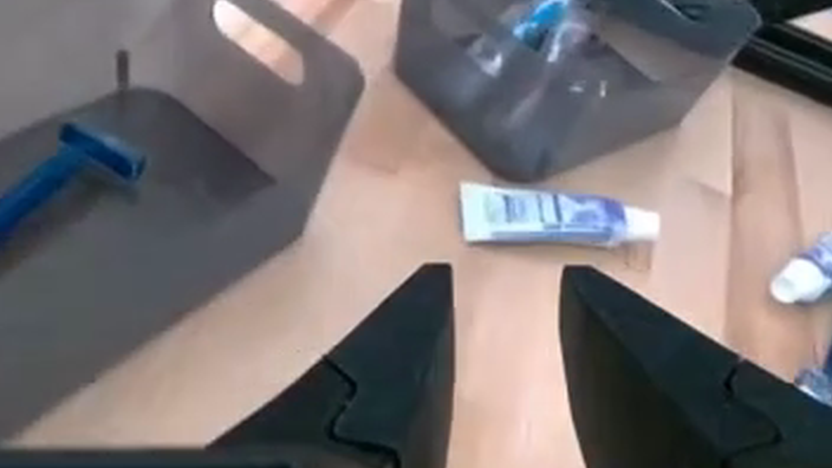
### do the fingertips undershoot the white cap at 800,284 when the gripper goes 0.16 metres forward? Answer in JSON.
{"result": true}

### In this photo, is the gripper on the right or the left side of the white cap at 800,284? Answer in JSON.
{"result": "left"}

